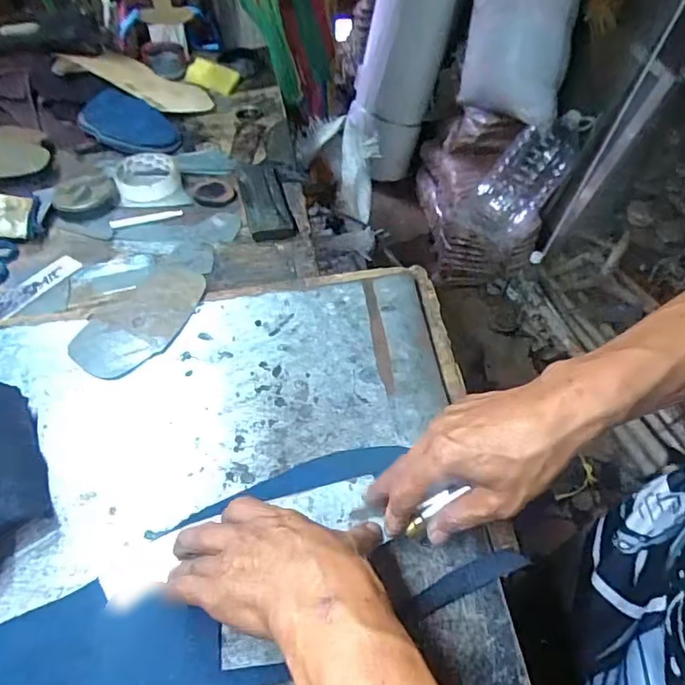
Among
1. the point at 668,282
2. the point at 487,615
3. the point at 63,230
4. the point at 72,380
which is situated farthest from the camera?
the point at 668,282

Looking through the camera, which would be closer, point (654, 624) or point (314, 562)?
point (314, 562)

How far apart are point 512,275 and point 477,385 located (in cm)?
38.1

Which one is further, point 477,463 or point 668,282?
point 668,282

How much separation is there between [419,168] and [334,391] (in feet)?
6.21

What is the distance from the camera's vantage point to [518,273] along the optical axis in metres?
1.75

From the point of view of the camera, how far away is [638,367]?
319 millimetres

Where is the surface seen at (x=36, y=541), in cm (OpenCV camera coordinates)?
(-23.2, 15.1, 41.3)

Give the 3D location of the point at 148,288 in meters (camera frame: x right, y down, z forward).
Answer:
(-0.207, -0.058, 0.583)

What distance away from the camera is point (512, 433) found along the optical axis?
0.33m

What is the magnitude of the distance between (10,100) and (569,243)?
156.1 cm

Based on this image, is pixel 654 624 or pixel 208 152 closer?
pixel 654 624

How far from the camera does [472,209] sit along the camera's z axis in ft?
5.84

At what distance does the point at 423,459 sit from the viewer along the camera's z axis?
353 mm

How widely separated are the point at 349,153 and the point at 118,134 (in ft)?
1.41

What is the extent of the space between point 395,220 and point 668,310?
1.91 metres

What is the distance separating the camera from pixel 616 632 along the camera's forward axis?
430 millimetres

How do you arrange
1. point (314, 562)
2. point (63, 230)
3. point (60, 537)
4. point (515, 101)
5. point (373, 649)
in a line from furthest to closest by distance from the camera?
1. point (515, 101)
2. point (63, 230)
3. point (60, 537)
4. point (314, 562)
5. point (373, 649)

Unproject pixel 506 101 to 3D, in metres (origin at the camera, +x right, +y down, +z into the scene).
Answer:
(0.538, -0.788, 1.786)

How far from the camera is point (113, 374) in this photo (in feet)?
1.68

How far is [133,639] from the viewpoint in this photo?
14.29 inches

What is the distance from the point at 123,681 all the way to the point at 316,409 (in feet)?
0.78

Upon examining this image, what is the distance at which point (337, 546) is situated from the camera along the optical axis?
0.29 meters
